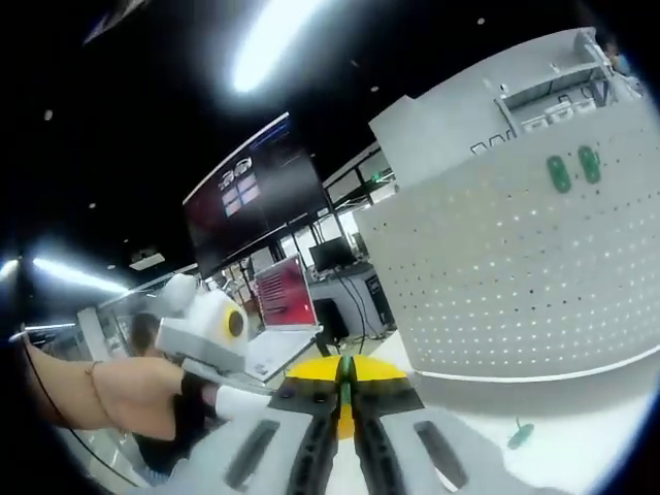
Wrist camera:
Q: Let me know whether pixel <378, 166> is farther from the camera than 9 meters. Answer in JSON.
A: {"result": false}
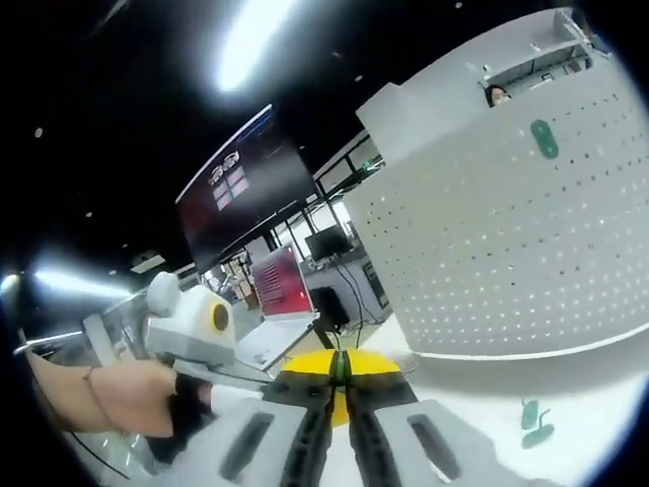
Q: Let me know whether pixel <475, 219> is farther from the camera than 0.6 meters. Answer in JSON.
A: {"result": false}
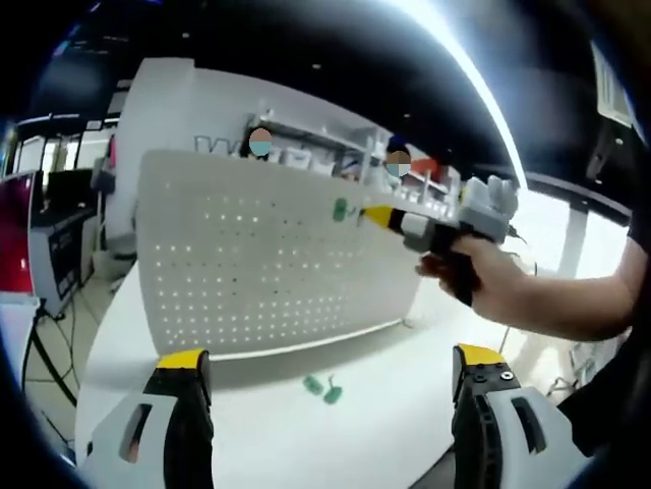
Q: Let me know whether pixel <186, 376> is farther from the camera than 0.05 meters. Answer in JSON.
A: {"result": true}
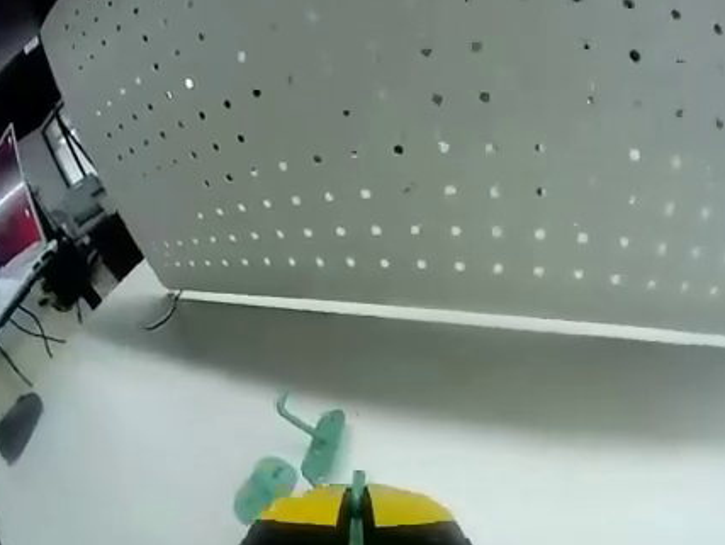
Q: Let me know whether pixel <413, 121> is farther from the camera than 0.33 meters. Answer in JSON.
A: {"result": false}
